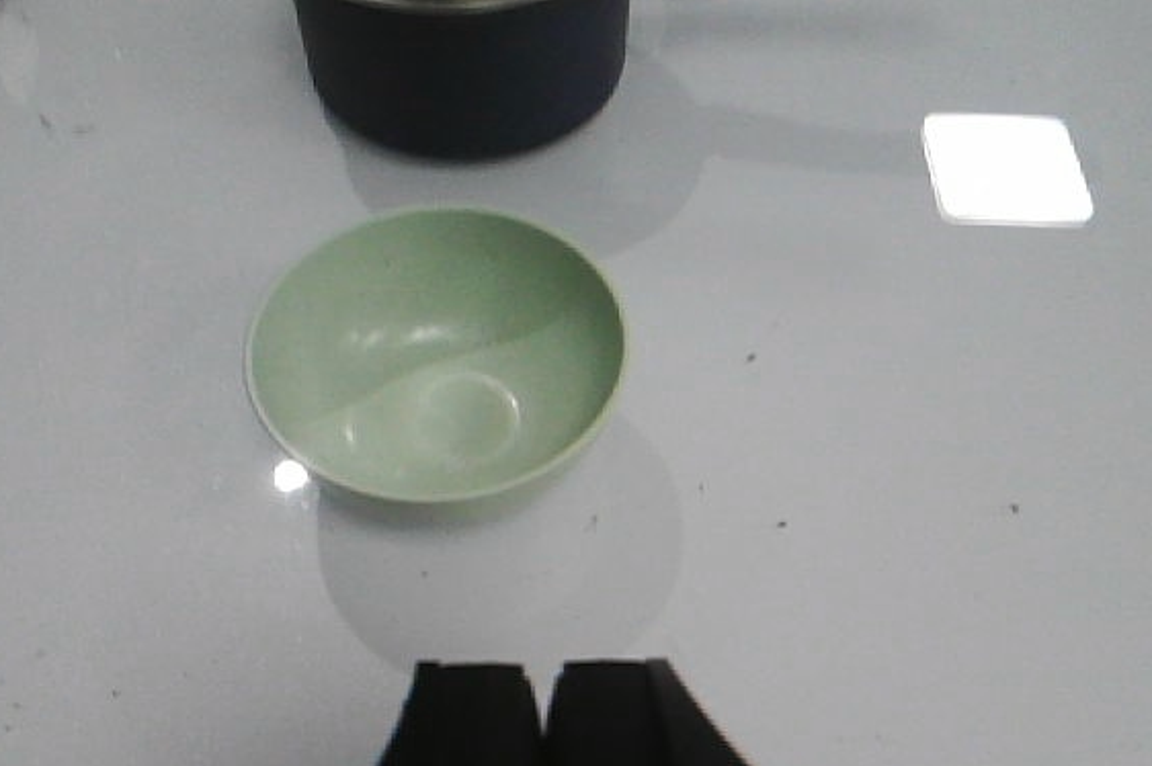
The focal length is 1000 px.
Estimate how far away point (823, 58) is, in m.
0.525
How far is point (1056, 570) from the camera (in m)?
0.356
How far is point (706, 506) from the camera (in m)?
0.377
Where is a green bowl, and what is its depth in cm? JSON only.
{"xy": [437, 355], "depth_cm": 41.0}
